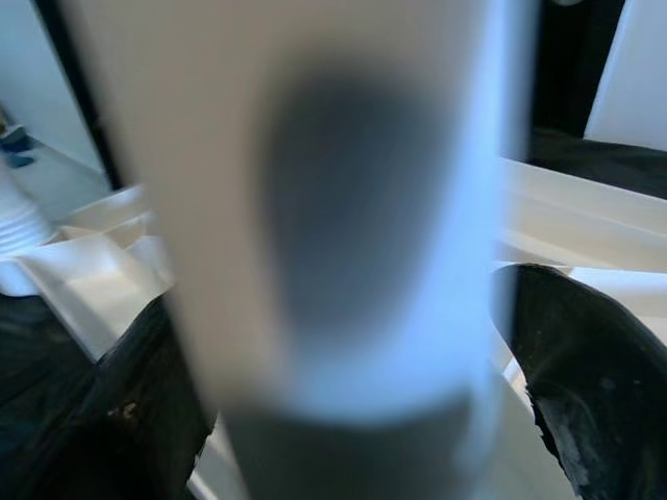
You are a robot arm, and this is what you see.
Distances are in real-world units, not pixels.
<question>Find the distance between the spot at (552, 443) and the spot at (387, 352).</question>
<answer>35 mm</answer>
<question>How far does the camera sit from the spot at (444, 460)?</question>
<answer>70 mm</answer>
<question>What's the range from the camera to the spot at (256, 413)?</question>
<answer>65 mm</answer>
